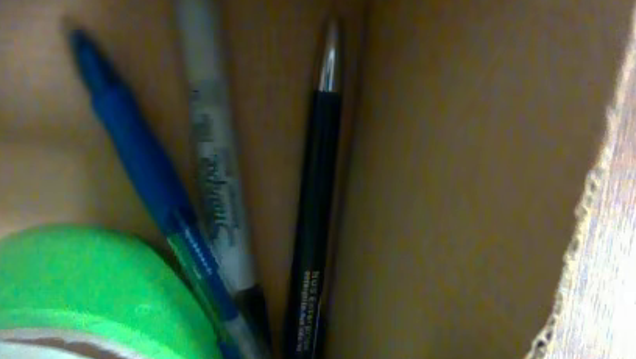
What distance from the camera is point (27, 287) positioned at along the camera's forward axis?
11.2cm

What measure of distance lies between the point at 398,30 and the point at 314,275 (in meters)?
0.079

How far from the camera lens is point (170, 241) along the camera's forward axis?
0.487 feet

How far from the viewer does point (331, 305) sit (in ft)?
0.547

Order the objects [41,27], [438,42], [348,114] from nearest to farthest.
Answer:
[438,42] < [41,27] < [348,114]

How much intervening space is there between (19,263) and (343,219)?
0.297 ft

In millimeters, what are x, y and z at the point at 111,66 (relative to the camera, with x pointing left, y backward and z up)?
(56, -138, 30)

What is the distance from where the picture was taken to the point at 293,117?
0.501ft

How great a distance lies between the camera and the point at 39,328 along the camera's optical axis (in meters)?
0.104

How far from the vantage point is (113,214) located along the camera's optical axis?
0.490 ft

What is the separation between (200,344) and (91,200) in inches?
2.08

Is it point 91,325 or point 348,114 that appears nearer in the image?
point 91,325

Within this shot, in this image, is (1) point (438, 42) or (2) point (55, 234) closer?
(1) point (438, 42)

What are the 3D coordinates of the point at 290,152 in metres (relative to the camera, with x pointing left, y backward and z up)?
(0.008, -0.155, 0.008)

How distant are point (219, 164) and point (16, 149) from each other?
55mm

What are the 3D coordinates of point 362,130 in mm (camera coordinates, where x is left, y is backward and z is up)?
(-13, -149, 14)

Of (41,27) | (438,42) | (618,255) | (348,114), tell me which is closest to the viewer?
(438,42)

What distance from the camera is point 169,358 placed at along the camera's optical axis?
0.380 ft

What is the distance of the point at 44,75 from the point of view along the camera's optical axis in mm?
136

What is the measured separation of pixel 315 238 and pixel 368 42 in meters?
0.060

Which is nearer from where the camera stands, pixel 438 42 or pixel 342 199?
pixel 438 42

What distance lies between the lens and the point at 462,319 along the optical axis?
90 millimetres
